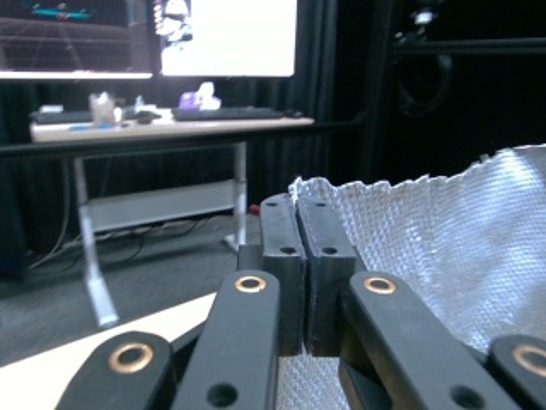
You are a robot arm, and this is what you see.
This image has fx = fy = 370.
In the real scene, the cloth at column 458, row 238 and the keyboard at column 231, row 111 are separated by 4.5 ft, point to point.
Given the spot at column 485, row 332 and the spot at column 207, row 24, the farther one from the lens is the spot at column 207, row 24.
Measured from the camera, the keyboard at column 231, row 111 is 4.8 ft away.
